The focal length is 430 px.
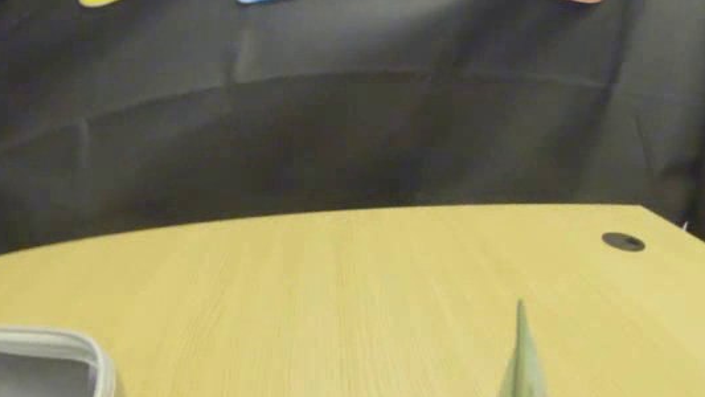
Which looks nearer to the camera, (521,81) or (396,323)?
(396,323)

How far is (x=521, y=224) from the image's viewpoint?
527 millimetres

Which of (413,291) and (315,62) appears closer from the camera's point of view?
(413,291)

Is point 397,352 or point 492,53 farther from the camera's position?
point 492,53

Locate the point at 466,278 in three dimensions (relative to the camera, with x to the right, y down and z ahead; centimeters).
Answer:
(10.8, 8.7, 38.7)

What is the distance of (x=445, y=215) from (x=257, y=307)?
0.310m

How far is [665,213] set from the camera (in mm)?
724

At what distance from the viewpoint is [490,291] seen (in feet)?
1.181

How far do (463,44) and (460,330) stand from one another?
1.982ft

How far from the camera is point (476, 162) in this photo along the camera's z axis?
775 mm

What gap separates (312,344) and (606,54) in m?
0.781

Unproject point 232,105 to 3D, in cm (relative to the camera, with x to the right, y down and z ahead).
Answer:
(-23.3, -19.9, 75.2)

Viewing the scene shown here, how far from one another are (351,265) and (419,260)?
2.85 inches

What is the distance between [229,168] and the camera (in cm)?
77.9

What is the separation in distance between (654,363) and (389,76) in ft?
2.149

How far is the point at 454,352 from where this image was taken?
284mm

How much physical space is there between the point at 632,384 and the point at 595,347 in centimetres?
5.0

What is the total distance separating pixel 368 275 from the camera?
40.8 centimetres

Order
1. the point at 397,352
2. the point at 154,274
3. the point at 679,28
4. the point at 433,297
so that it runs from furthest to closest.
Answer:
the point at 679,28
the point at 154,274
the point at 433,297
the point at 397,352

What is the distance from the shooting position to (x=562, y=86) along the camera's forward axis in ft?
2.366

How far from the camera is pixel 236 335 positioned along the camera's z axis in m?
0.332

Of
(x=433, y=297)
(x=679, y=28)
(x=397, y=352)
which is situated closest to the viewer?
(x=397, y=352)

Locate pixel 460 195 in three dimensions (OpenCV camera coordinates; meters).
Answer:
(0.206, -0.008, 0.794)
